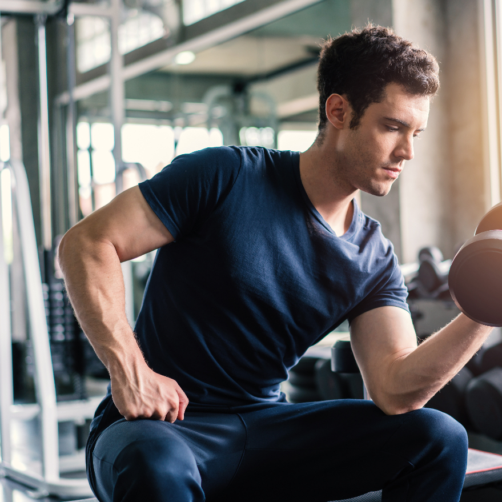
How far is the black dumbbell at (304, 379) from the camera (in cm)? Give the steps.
Endpoints: (304, 356), (304, 402)
Physical span ≈ 19.8 cm
Span in pixels = 402 - 356 = 46 px
Focal length ≈ 670 px
Depth = focal length * physical span / span in pixels = 670 * 19.8 / 46 = 288.4 cm
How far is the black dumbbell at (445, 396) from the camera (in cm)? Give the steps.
Endpoints: (467, 367), (444, 412)
Physical span ≈ 20.4 cm
Span in pixels = sqrt((467 - 444)^2 + (412 - 367)^2) = 51 px
Depth = focal length * physical span / span in pixels = 670 * 20.4 / 51 = 268.0 cm
